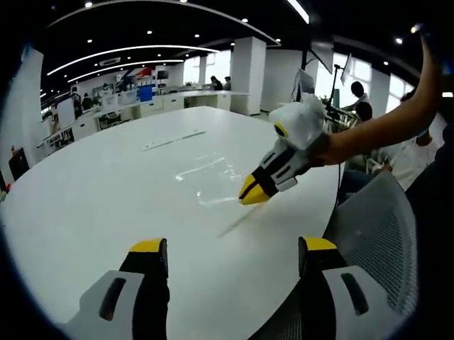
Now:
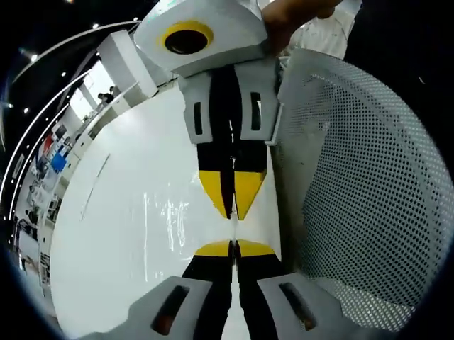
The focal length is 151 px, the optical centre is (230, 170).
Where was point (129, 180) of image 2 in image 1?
[170, 175]
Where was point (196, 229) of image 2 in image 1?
[224, 235]
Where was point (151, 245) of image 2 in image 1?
[178, 236]
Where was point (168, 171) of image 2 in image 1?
[210, 181]
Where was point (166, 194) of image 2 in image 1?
[204, 199]
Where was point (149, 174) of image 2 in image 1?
[191, 177]
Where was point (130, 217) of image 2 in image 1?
[163, 205]
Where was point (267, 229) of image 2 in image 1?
[283, 253]
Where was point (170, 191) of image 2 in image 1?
[209, 198]
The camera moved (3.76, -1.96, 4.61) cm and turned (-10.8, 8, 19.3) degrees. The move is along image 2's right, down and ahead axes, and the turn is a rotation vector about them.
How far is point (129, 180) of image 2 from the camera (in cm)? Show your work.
Same point in image 1: (170, 175)
Lens distortion: too large to triangulate
Estimated depth ≈ 30.7 cm
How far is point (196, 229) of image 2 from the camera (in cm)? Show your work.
Same point in image 1: (224, 235)
Lens distortion: too large to triangulate
Estimated depth ≈ 21.1 cm
